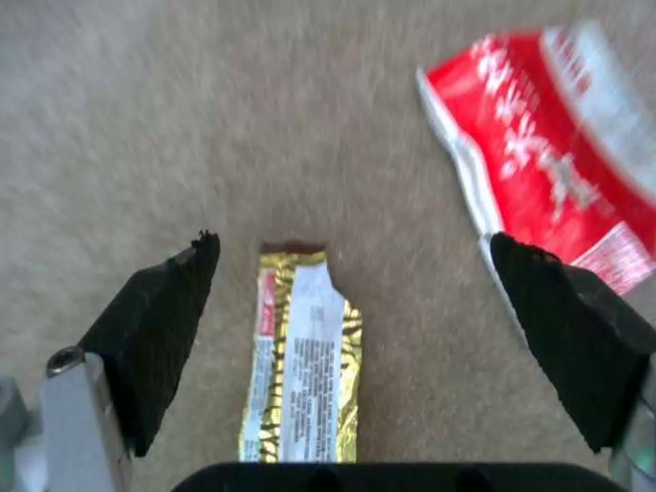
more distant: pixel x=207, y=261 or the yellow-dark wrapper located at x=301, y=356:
yellow-dark wrapper located at x=301, y=356
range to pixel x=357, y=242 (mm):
232
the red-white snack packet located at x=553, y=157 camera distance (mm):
206
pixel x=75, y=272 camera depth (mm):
237
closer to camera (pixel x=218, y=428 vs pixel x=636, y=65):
pixel x=218, y=428
